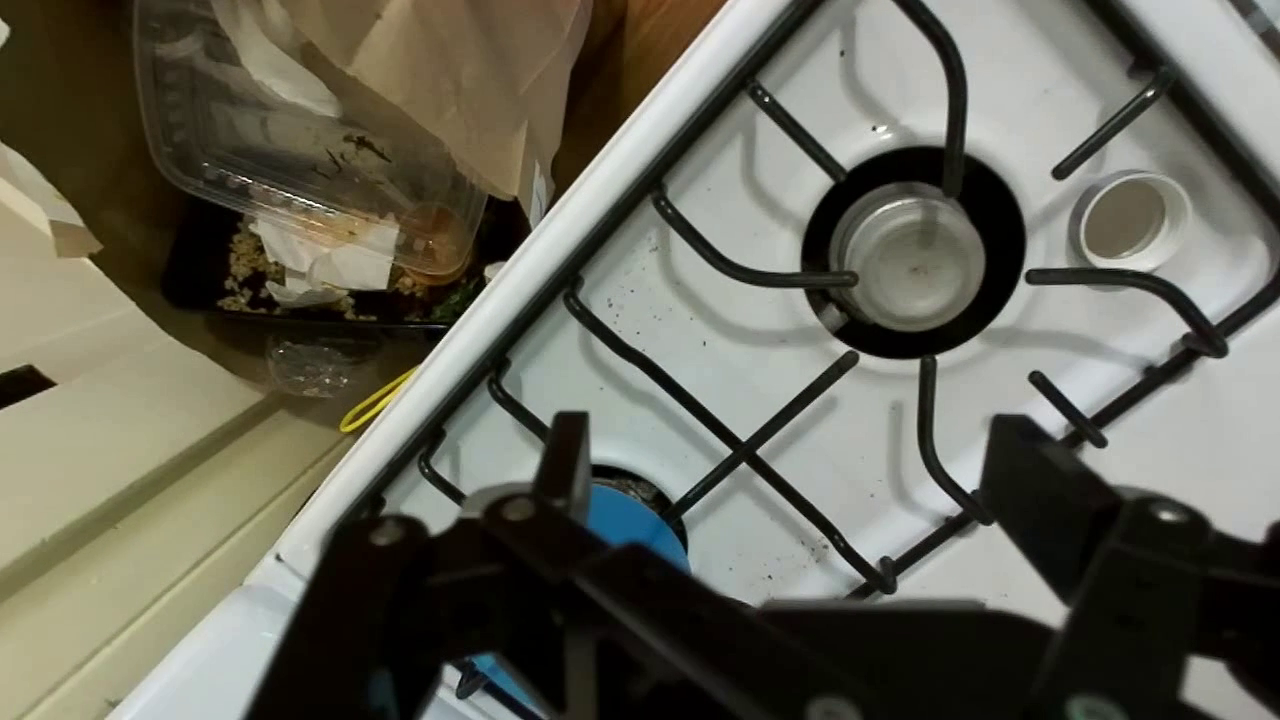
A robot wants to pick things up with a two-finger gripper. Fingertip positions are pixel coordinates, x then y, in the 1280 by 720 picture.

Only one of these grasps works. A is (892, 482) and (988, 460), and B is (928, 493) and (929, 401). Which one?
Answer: A

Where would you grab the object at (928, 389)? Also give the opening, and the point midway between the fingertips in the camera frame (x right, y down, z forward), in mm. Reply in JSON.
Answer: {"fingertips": [[881, 418], [945, 403]], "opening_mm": 30, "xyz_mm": [127, 23, 348]}

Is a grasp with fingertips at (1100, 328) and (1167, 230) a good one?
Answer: Yes

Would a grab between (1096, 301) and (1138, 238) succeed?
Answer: Yes

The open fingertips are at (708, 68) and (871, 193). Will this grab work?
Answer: Yes

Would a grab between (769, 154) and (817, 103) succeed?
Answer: Yes

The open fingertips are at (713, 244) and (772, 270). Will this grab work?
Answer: No

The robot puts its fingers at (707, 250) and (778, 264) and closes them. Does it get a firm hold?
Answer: No

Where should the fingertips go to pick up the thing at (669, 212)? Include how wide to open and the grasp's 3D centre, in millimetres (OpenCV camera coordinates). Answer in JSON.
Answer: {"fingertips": [[729, 286], [756, 227]], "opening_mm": 29, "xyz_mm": [44, -48, 332]}

